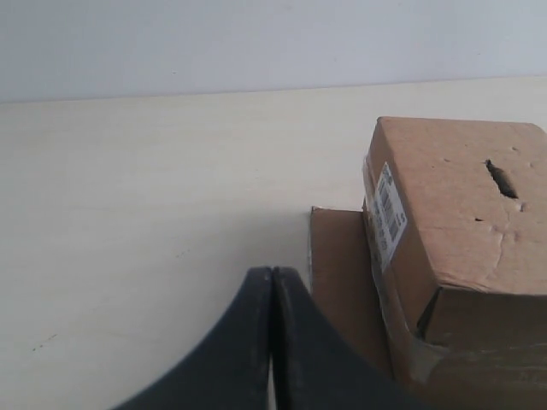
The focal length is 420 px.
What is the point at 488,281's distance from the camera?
0.703 ft

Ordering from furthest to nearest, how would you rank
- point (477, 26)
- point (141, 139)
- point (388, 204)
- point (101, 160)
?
1. point (477, 26)
2. point (141, 139)
3. point (101, 160)
4. point (388, 204)

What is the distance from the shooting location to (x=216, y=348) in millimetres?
75

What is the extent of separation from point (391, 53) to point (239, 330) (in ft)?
2.178

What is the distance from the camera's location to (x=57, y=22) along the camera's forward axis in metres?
0.562

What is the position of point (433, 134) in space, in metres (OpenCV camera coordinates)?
(0.129, -0.041, 0.336)

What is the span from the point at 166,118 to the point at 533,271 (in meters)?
0.478

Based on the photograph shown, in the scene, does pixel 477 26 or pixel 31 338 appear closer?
pixel 31 338

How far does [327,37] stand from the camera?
0.637 meters

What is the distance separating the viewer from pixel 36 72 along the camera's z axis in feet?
1.957

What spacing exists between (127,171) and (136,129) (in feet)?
0.329

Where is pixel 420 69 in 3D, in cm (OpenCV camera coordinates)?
(24.4, -19.1, 69.6)

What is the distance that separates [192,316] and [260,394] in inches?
10.68

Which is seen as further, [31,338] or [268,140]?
[268,140]

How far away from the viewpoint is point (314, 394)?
2.42 inches

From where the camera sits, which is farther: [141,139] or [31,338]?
[141,139]

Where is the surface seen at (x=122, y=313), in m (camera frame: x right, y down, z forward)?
(-0.112, 0.096, 0.319)

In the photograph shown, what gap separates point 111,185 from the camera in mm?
452

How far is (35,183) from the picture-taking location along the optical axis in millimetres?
453

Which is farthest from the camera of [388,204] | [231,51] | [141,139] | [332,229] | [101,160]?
[231,51]

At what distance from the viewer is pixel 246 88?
0.664 metres

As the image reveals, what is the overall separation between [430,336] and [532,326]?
51 mm

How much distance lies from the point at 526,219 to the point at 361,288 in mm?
130
